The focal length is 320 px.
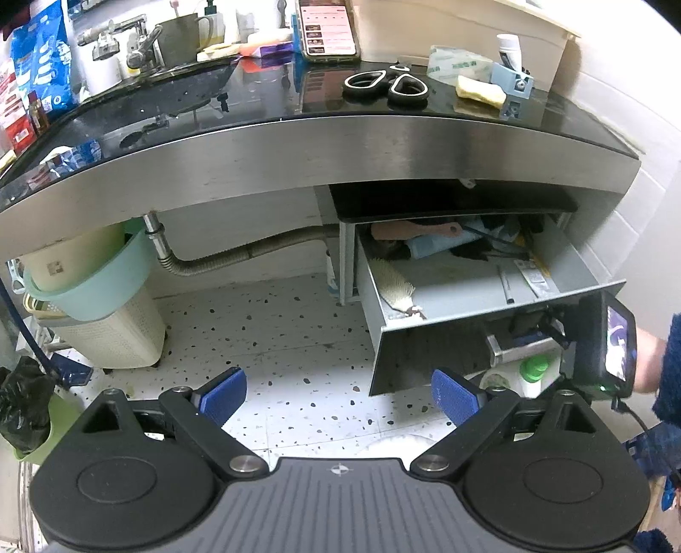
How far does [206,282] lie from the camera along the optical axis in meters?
1.071

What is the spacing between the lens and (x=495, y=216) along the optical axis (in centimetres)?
52.4

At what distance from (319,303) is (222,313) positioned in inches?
13.34

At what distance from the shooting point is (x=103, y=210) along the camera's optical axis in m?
0.243

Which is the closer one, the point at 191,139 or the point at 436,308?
the point at 191,139

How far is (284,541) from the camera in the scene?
40 millimetres

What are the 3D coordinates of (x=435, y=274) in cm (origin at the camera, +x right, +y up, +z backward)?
(16.4, 4.1, -54.2)

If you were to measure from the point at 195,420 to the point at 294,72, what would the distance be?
1.338 feet

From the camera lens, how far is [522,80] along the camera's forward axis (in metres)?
0.310

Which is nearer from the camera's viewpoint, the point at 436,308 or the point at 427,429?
the point at 436,308

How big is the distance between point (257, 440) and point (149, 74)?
3.099 ft

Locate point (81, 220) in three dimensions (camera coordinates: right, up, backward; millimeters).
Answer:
(-276, 81, -242)

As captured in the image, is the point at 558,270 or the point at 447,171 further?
the point at 558,270

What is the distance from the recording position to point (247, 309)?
105.1 cm

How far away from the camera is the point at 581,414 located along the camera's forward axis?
0.240 ft

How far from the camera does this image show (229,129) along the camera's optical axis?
223mm

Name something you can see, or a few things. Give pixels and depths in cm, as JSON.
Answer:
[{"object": "open drawer", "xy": [468, 294], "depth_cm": 52.2}]

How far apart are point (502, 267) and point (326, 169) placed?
0.430 metres
